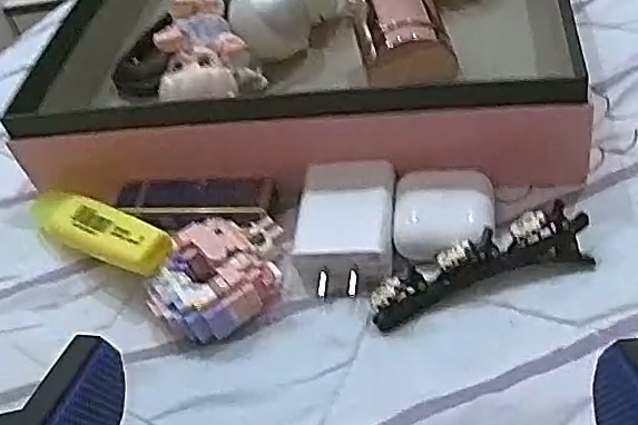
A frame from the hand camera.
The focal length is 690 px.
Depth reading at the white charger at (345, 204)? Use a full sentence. Looking through the camera, the white charger at (345, 204) is about 12 inches away.
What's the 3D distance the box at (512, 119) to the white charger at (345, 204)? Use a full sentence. Taking depth into account, the box at (512, 119) and the white charger at (345, 204) are 3 inches apart.
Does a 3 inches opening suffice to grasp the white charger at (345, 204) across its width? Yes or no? yes
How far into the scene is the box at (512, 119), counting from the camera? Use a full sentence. The picture puts the box at (512, 119) at a depth of 11 inches.
